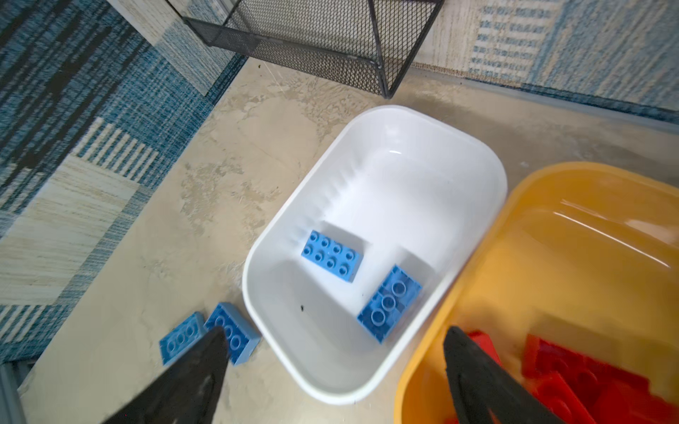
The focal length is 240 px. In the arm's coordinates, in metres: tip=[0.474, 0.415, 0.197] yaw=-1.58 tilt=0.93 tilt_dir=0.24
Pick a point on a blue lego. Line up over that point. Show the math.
Blue lego: at (399, 289)
Where the gripper would land: (382, 332)
Offset right in the picture ≈ 0.020 m
Offset up in the picture ≈ 0.035 m
Picture right, in the arm's axes = (cos(yaw), sin(yaw)) = (cos(-1.58), sin(-1.58)) = (-0.009, -1.000)
Picture up, in the arm's axes = (-sin(yaw), cos(yaw)) = (1.000, -0.009)
Move = offset right × picture right + offset up × picture up = 0.020 × (-0.009, -1.000) + 0.035 × (1.000, -0.009) = (0.035, -0.020) m
Goal = tip + move = (0.474, 0.415) + (0.035, -0.020) = (0.509, 0.395) m
Length of the move = √(0.035² + (-0.020)²) = 0.040 m
Lined up already (within 0.02 m)? 0.040 ≥ 0.02, so no
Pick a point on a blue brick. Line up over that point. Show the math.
Blue brick: at (333, 257)
Where the gripper would land: (382, 332)
Offset right in the picture ≈ -0.047 m
Offset up in the picture ≈ 0.070 m
Picture right, in the arm's axes = (cos(yaw), sin(yaw)) = (cos(-1.58), sin(-1.58)) = (-0.009, -1.000)
Picture up, in the arm's axes = (-sin(yaw), cos(yaw)) = (1.000, -0.009)
Move = offset right × picture right + offset up × picture up = -0.047 × (-0.009, -1.000) + 0.070 × (1.000, -0.009) = (0.070, 0.046) m
Goal = tip + move = (0.474, 0.415) + (0.070, 0.046) = (0.544, 0.461) m
Length of the move = √(0.070² + 0.046²) = 0.084 m
Lined up already (within 0.02 m)? 0.084 ≥ 0.02, so no
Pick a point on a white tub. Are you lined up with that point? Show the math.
White tub: at (401, 192)
Where the gripper would land: (382, 332)
Offset right in the picture ≈ 0.033 m
Offset up in the picture ≈ 0.138 m
Picture right, in the arm's axes = (cos(yaw), sin(yaw)) = (cos(-1.58), sin(-1.58)) = (-0.009, -1.000)
Picture up, in the arm's axes = (-sin(yaw), cos(yaw)) = (1.000, -0.009)
Move = offset right × picture right + offset up × picture up = 0.033 × (-0.009, -1.000) + 0.138 × (1.000, -0.009) = (0.138, -0.034) m
Goal = tip + move = (0.474, 0.415) + (0.138, -0.034) = (0.612, 0.381) m
Length of the move = √(0.138² + (-0.034)²) = 0.142 m
Lined up (within 0.02 m)? 0.142 ≥ 0.02, so no
